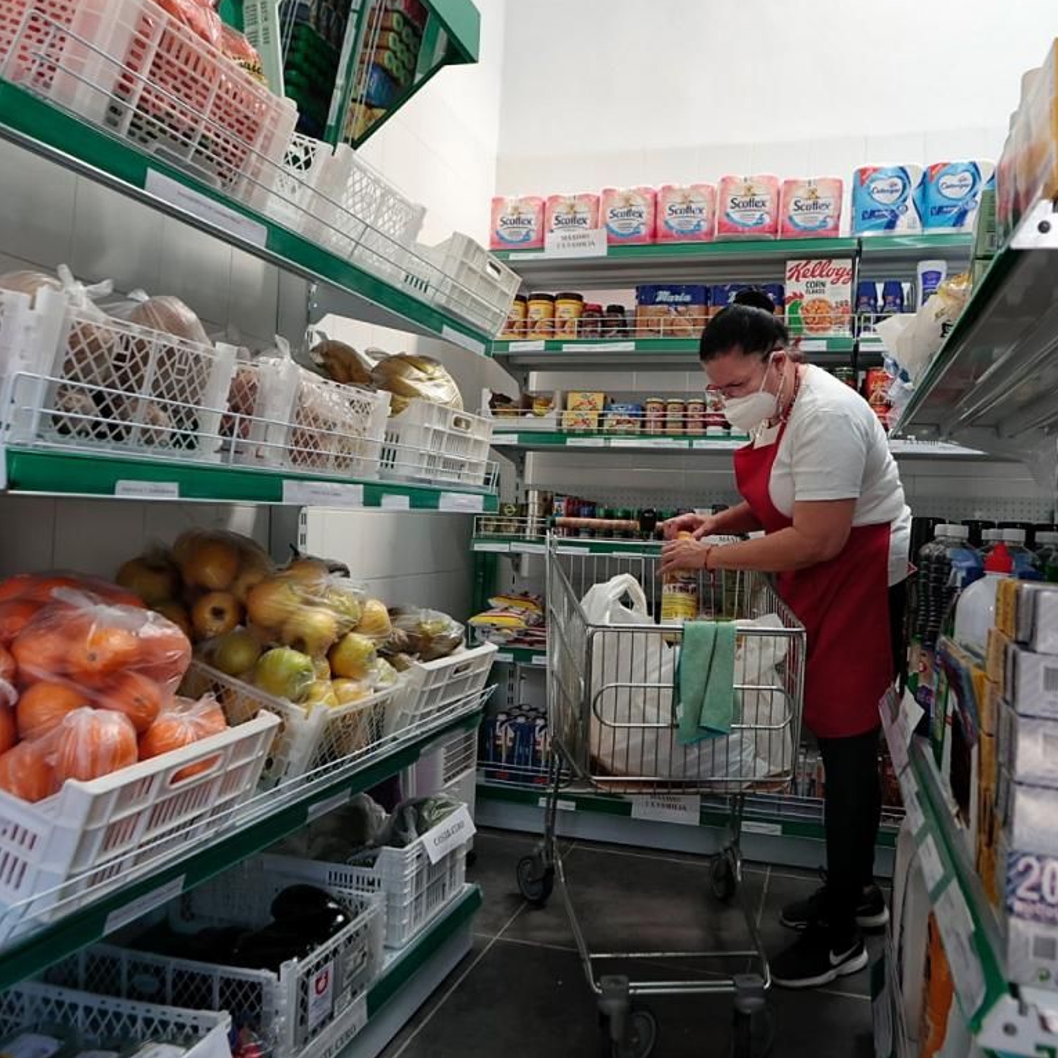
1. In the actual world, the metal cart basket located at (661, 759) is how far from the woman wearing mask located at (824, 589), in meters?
0.57 m
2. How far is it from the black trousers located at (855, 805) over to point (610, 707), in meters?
0.63 m
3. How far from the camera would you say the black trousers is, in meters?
2.21 m
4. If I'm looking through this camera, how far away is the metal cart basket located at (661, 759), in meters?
1.93 m
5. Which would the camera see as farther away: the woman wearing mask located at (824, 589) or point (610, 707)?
the woman wearing mask located at (824, 589)
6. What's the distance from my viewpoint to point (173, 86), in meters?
1.40 m
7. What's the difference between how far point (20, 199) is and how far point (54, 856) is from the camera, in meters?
0.55 m
